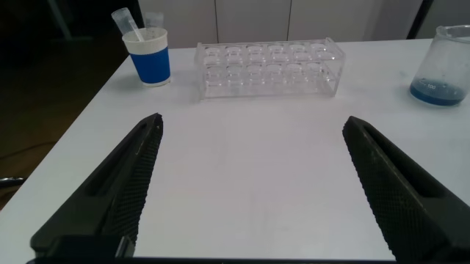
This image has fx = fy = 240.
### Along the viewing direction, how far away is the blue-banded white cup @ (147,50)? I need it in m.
The estimated depth of the blue-banded white cup @ (147,50) from the camera is 0.406 m.

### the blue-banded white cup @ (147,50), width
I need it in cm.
The real-world width of the blue-banded white cup @ (147,50) is close to 6.3 cm.

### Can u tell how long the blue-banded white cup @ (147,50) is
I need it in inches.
The actual length of the blue-banded white cup @ (147,50) is close to 4.2 in.

